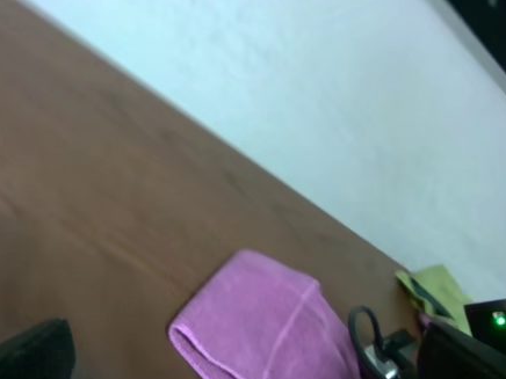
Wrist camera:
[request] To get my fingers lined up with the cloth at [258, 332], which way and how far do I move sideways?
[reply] The off-center distance of the cloth at [258, 332] from the gripper centerline is 1.6 centimetres right.
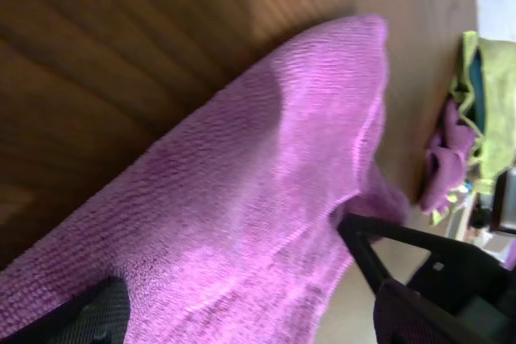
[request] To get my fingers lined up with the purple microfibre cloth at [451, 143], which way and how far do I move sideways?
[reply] The off-center distance of the purple microfibre cloth at [451, 143] from the gripper centerline is 26.1 centimetres right.
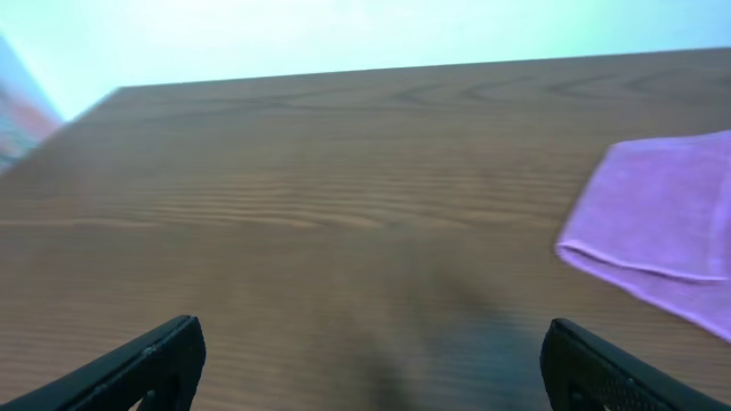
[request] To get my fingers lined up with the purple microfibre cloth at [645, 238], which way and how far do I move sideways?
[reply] The off-center distance of the purple microfibre cloth at [645, 238] from the gripper centerline is 21.4 centimetres right.
